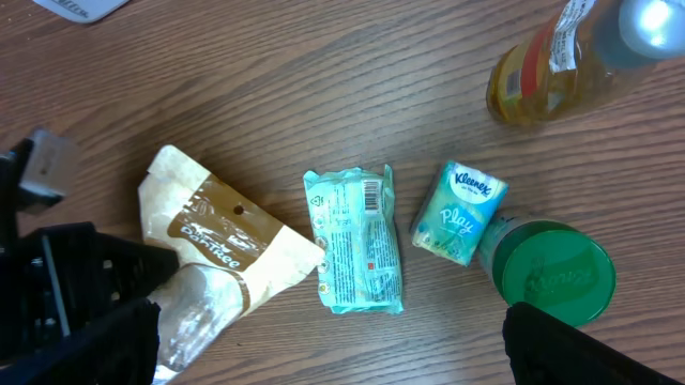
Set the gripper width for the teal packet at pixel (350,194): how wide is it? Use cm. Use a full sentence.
A grasp on the teal packet at pixel (350,194) requires a jaw opening of about 6.5 cm.
